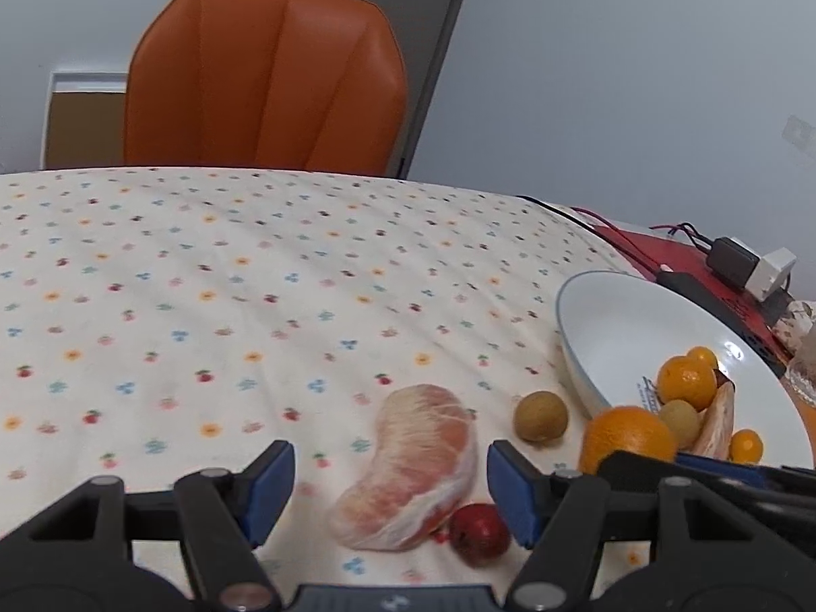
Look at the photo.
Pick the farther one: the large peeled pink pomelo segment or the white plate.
the white plate

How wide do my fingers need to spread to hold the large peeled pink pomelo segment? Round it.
approximately 4 centimetres

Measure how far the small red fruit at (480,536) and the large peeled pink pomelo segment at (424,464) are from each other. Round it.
approximately 4 centimetres

